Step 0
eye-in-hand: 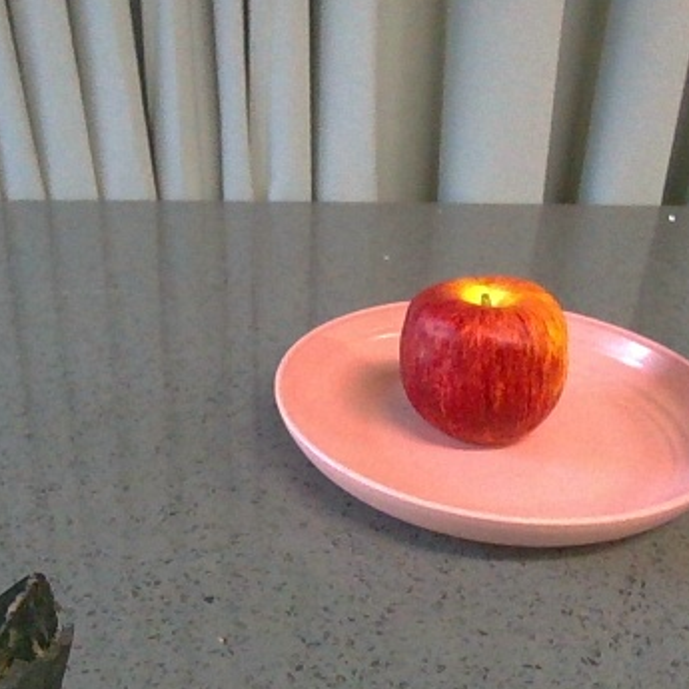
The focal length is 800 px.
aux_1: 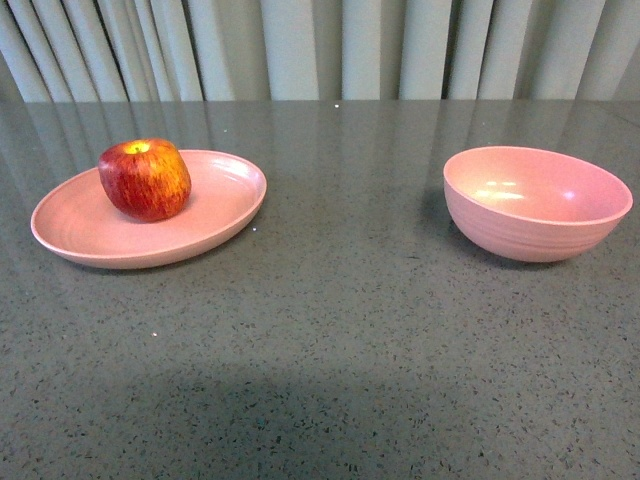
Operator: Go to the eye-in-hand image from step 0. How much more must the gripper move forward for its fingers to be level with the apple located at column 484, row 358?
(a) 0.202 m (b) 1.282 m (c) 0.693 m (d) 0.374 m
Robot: a
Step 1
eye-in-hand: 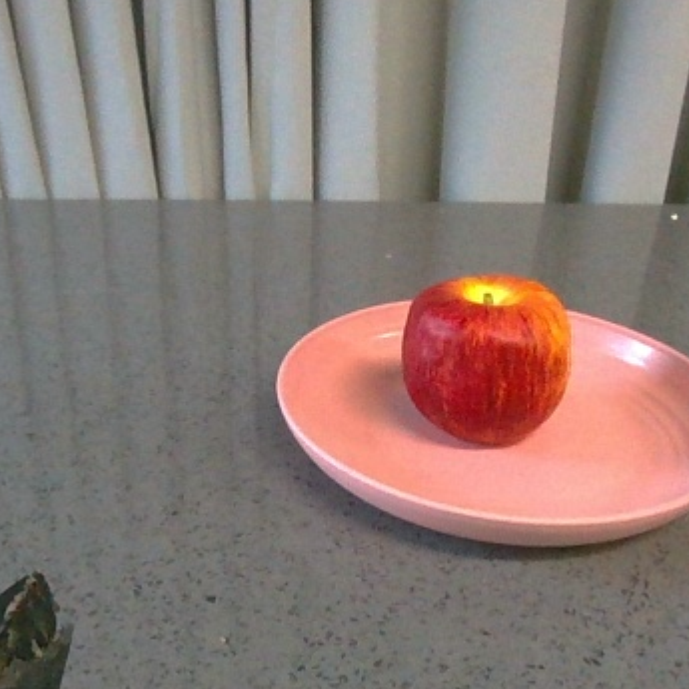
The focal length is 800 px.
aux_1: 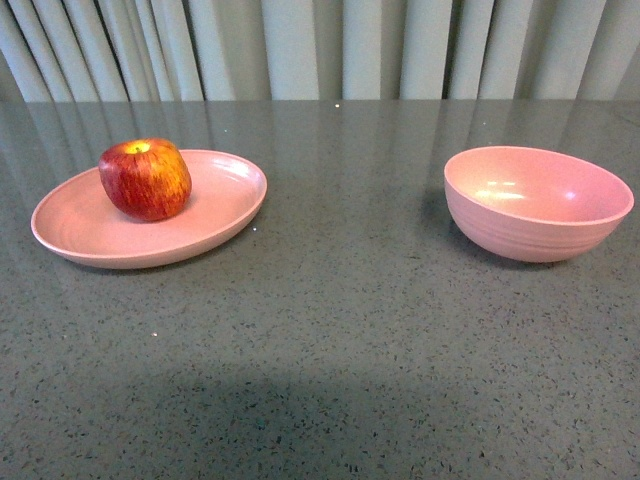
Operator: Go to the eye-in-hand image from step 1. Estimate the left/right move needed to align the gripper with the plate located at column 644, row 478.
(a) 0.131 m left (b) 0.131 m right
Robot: b
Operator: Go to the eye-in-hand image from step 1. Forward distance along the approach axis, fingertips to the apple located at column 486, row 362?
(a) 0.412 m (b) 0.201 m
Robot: b
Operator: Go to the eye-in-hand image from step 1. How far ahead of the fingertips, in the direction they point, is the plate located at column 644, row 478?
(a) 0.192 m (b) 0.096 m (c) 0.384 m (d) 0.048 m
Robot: a
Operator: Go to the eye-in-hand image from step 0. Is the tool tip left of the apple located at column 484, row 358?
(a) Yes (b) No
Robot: a
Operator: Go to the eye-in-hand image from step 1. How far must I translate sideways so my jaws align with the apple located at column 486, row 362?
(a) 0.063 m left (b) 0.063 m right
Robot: b
